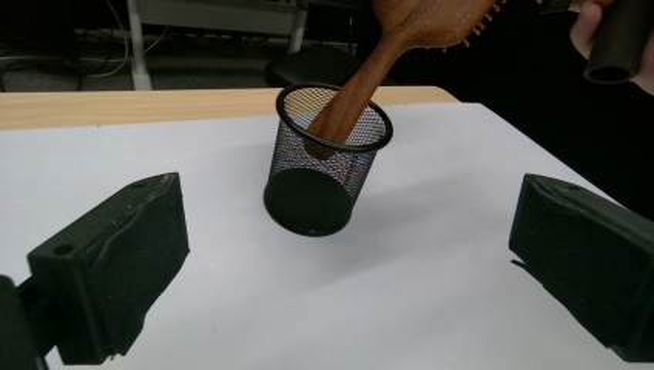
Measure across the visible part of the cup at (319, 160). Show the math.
True size ≈ 7.2 cm
Edge pixels: (277, 139), (362, 182)
Apparent size = √((362 − 277)² + (182 − 139)²) = 95 px
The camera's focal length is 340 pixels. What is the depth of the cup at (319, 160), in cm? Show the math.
Depth = focal length × true size ÷ apparent size = 340 × 7.2 ÷ 95 = 25.8 cm
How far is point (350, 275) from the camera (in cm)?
26.4
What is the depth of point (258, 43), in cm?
212.8
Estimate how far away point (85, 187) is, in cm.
25.8
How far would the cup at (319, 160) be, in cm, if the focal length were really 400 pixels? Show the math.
Depth = focal length × true size ÷ apparent size = 400 × 7.2 ÷ 95 = 30.3 cm
